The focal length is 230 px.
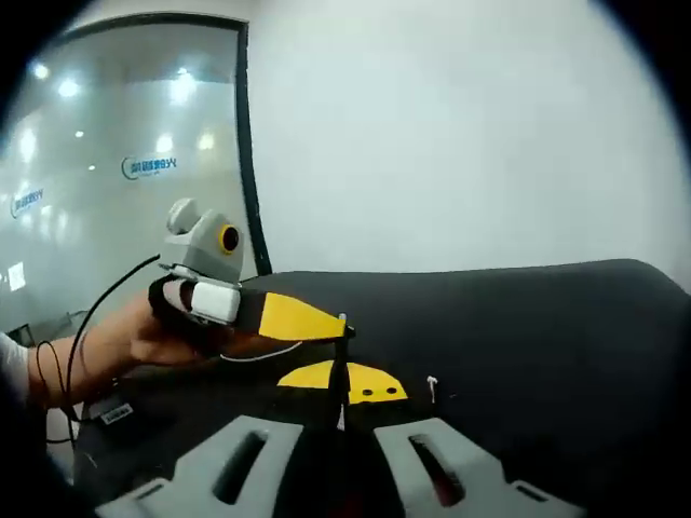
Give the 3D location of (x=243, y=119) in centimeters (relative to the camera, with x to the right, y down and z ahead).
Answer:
(-47.5, -66.0, 85.7)

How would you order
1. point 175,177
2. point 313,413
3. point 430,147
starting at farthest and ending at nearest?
point 175,177, point 430,147, point 313,413

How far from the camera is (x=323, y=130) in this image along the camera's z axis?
2.010 ft

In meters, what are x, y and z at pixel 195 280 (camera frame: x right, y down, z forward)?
(-0.105, 0.015, 0.137)

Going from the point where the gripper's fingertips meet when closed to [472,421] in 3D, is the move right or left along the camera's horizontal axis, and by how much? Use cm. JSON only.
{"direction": "right", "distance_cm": 7.3}

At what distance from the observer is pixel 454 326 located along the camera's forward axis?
0.780 ft

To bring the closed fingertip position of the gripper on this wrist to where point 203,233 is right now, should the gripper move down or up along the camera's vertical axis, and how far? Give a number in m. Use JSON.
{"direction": "up", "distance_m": 0.076}

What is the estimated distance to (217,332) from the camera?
0.591 feet

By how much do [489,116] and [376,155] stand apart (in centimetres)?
29.8

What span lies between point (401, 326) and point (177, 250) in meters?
0.26

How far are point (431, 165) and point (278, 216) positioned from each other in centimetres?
60.8

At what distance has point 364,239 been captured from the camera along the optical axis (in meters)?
0.62

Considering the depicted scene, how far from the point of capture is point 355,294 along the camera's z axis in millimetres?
449

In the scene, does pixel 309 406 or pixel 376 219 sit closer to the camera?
pixel 309 406

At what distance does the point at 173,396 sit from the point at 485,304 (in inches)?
15.79

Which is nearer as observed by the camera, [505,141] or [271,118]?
[505,141]

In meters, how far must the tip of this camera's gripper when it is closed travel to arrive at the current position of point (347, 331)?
0.02

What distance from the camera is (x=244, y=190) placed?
916mm

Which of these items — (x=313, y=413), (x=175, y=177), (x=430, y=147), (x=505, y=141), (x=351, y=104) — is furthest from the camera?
(x=175, y=177)

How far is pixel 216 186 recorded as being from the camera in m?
0.82

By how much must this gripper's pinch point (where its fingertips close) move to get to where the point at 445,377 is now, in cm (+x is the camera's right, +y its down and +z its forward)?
(7.3, 4.4, 3.1)

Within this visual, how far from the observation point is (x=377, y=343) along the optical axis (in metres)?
0.24

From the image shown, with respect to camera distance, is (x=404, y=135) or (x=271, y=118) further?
(x=271, y=118)

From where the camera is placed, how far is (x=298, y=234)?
79.8 centimetres

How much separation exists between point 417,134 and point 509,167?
0.22 metres

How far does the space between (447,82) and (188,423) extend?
0.69 m

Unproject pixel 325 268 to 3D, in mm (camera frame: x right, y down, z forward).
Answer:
(-60, 31, 747)
